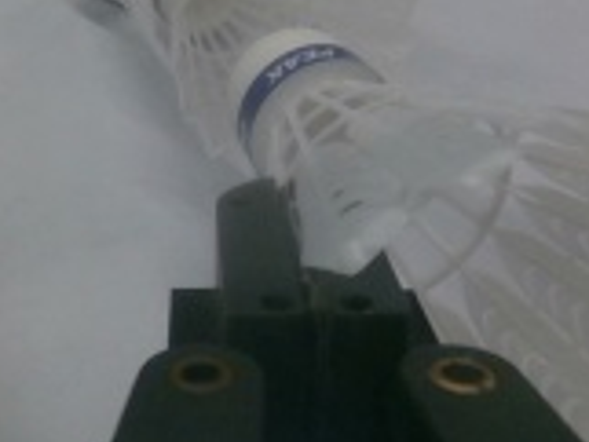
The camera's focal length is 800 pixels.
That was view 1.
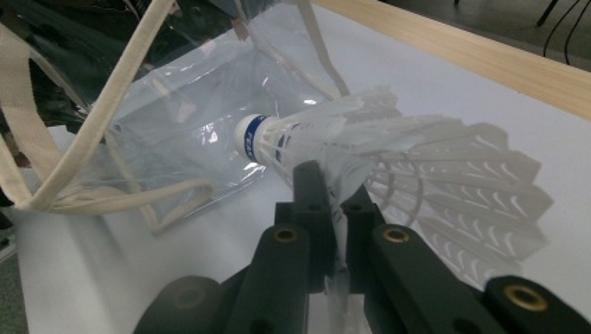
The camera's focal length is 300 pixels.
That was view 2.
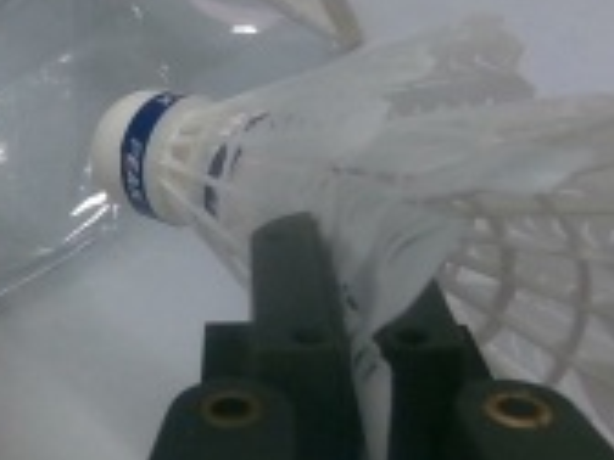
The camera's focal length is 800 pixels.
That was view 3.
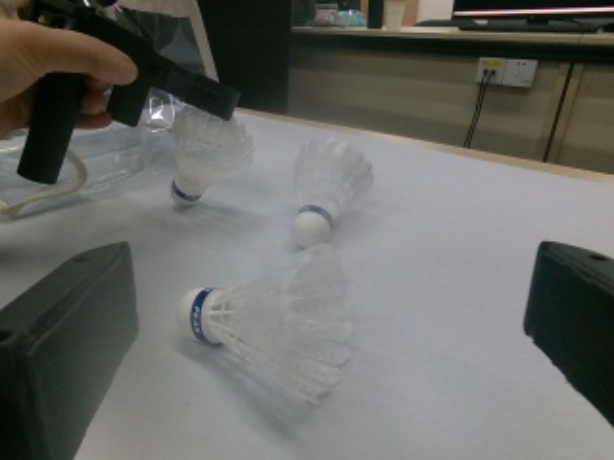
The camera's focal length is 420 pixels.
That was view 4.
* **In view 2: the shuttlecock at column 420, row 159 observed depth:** 154 mm
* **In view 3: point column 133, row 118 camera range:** 180 mm
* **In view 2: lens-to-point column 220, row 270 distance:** 256 mm
